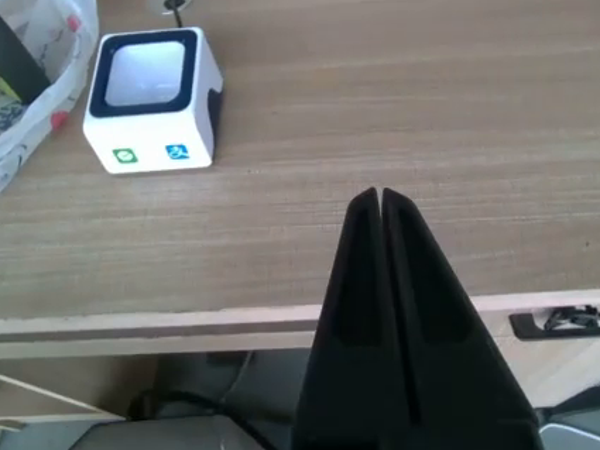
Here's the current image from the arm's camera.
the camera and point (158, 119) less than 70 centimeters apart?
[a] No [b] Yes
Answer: [b]
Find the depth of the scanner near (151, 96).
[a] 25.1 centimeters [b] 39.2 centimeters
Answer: [b]
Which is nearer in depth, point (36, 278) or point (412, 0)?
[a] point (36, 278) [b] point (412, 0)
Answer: [a]
